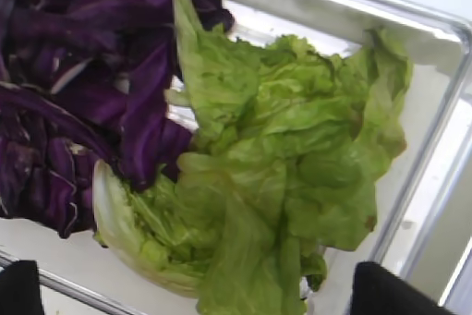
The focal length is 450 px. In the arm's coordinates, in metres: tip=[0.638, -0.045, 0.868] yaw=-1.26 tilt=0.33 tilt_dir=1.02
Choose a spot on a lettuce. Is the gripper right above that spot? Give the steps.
Lettuce: pixel (287, 195)
Where the gripper would land: (228, 238)
Offset right in the image ≈ 0.022 m
Offset up in the image ≈ 0.018 m
Image right, in the arm's axes = (cos(yaw), sin(yaw)) = (cos(-1.26), sin(-1.26)) = (0.306, -0.952)
Image up, in the arm's axes = (-sin(yaw), cos(yaw)) = (0.952, 0.306)
Move = offset right * image right + offset up * image up = 0.022 * (0.306, -0.952) + 0.018 * (0.952, 0.306) = (0.024, -0.015) m
Goal = tip + move = (0.638, -0.045) + (0.024, -0.015) = (0.662, -0.060) m
Distance to move = sqrt(0.024^2 + (-0.015)^2) = 0.028 m
Lined up (within 0.02 m)? 0.028 >= 0.02, so no
